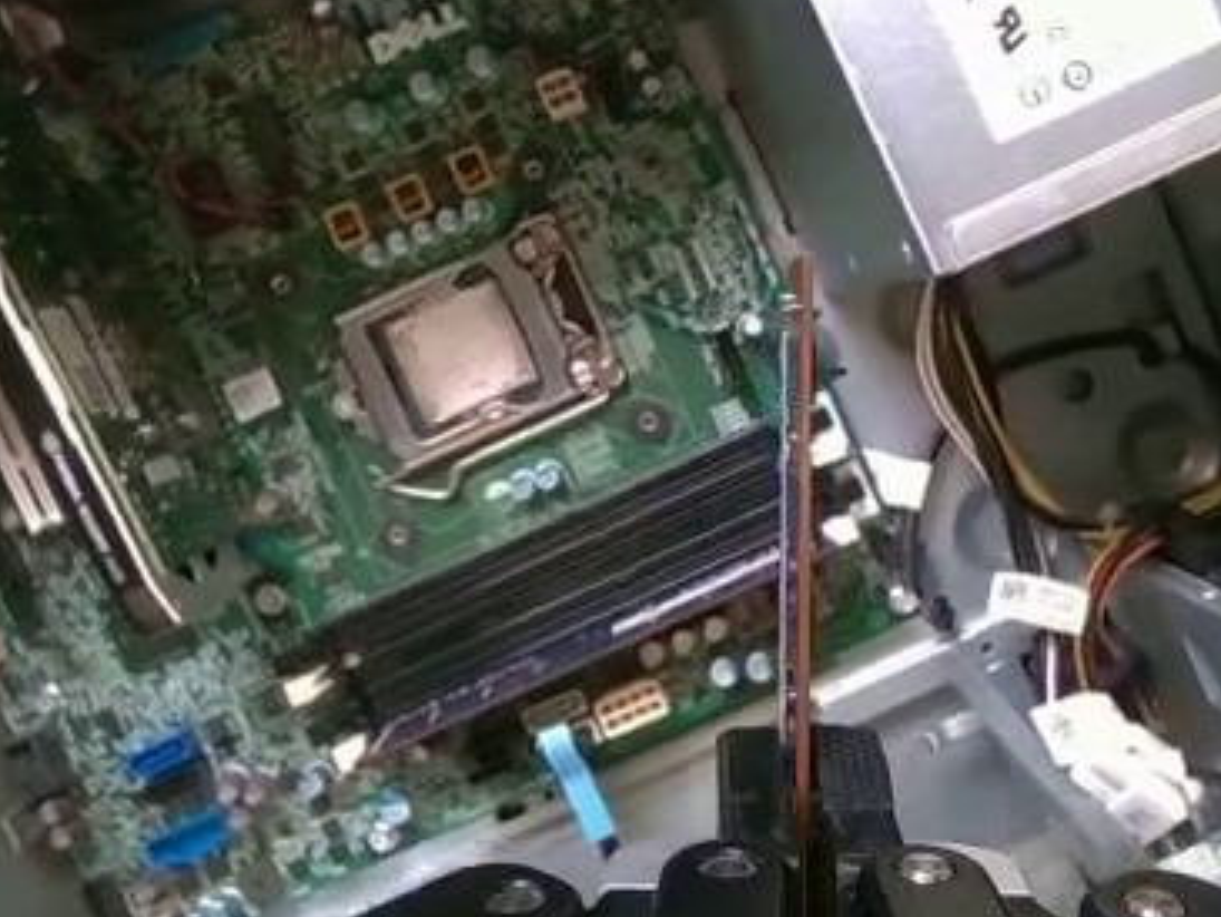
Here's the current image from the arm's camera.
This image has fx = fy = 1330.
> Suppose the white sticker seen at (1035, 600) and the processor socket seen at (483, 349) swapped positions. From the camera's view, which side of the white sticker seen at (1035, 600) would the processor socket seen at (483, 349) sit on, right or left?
right
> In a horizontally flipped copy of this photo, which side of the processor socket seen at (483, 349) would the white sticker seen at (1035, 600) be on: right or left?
left
